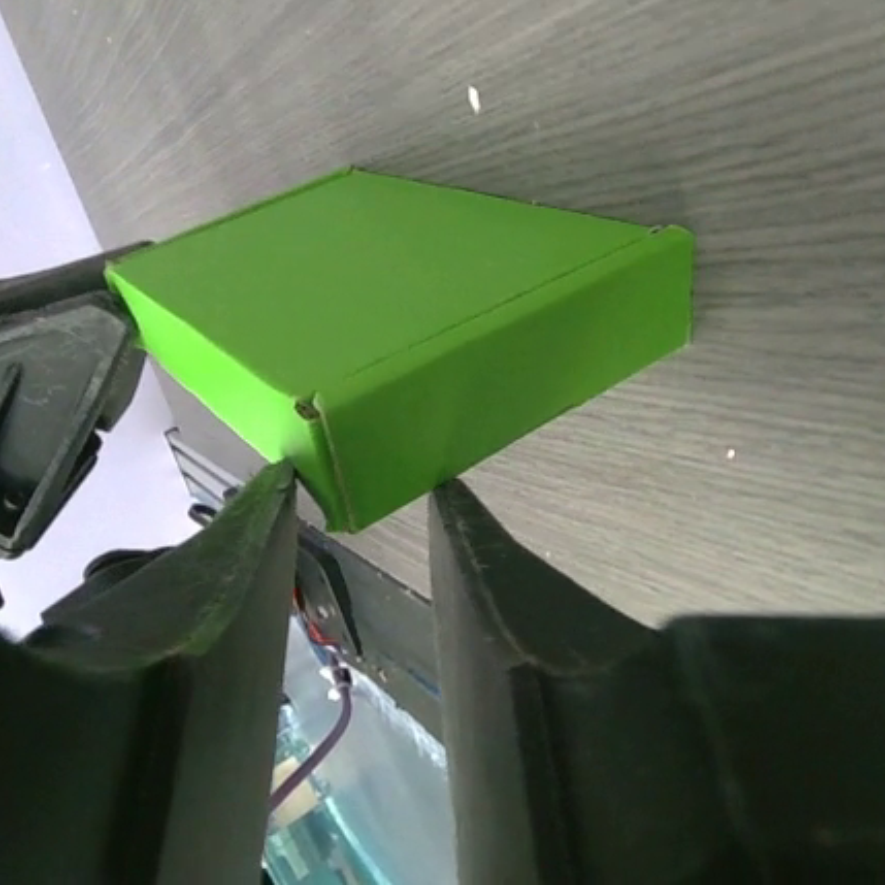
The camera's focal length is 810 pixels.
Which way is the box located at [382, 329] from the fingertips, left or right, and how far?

Right by 0.3 cm

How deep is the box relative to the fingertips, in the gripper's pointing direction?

1.5 cm

